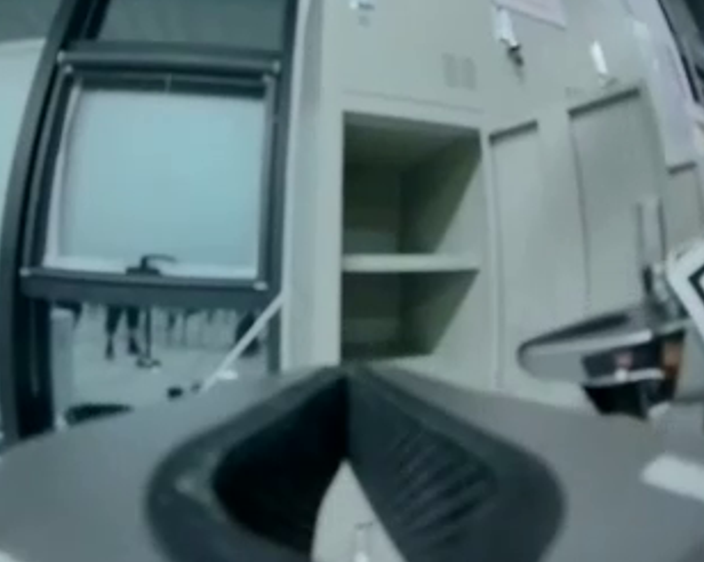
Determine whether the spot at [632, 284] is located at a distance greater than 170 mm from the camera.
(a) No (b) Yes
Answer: b
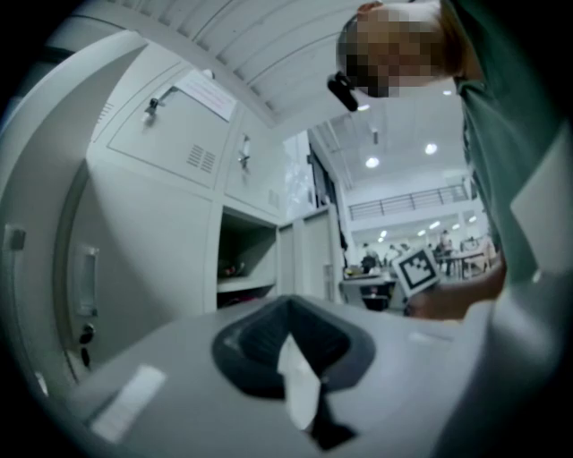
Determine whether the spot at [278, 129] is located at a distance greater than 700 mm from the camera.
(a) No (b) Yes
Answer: b
